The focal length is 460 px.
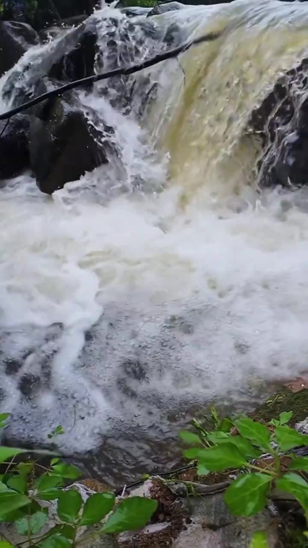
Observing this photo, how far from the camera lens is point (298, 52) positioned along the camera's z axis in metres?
4.36

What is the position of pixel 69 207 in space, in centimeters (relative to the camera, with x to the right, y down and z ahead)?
(-92, -72, 500)

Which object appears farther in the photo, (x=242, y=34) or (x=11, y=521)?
(x=242, y=34)

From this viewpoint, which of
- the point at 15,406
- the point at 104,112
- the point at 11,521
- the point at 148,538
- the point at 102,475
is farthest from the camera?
the point at 104,112

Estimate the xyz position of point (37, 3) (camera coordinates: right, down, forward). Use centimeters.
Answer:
(-243, -562, 962)

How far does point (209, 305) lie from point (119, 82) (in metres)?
3.67

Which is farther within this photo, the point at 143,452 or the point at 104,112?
the point at 104,112

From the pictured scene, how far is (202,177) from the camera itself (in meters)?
4.88

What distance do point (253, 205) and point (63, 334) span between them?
2364 mm

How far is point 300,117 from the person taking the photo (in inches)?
166

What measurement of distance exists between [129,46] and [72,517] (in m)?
5.91

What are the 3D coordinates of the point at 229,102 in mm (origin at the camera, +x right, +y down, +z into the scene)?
(781, -1787, 4812)

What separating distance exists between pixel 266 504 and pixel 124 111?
5.30 meters

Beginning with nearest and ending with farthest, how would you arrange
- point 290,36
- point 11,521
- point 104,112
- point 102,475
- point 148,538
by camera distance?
point 11,521
point 148,538
point 102,475
point 290,36
point 104,112

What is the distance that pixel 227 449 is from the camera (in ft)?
3.34

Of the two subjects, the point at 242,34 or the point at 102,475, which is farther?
the point at 242,34

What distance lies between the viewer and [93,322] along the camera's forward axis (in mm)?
3223

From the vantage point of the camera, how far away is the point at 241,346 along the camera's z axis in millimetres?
2838

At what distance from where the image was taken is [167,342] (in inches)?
115

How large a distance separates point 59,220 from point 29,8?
695 centimetres

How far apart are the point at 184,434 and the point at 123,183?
4.25m

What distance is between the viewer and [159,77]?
5523 millimetres

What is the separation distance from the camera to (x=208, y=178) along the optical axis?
484cm
